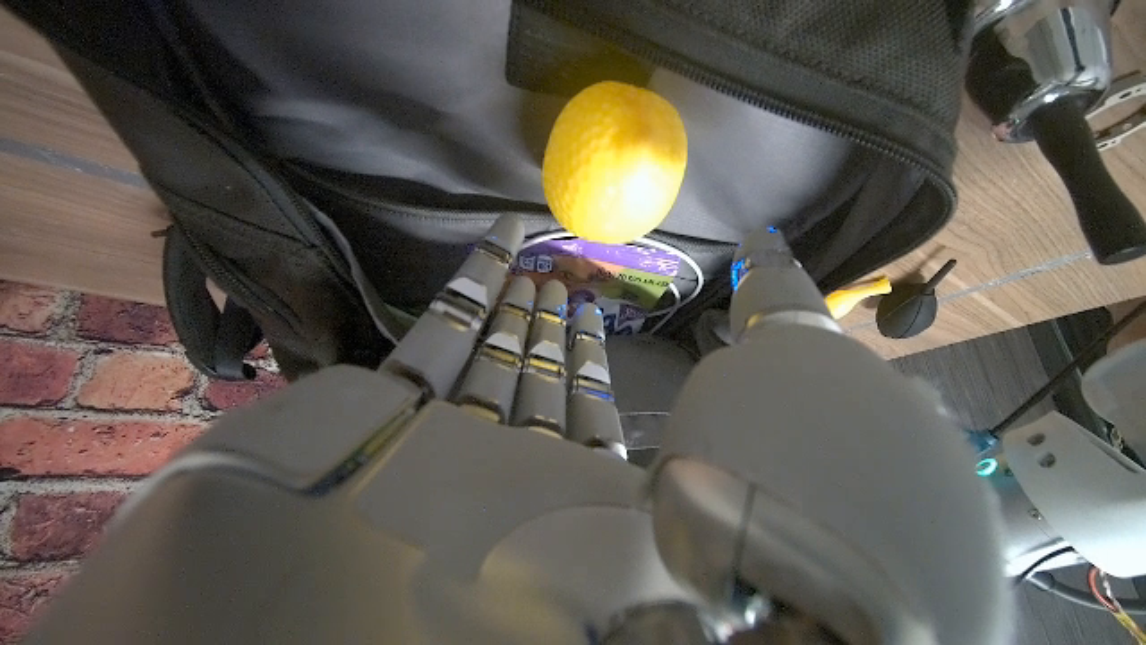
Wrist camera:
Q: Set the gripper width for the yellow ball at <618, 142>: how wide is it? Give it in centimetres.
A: 5.4 centimetres or so.
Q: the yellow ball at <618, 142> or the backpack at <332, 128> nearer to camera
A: The closer one is the yellow ball.
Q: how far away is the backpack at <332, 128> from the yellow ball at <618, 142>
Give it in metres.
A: It's about 0.130 metres.
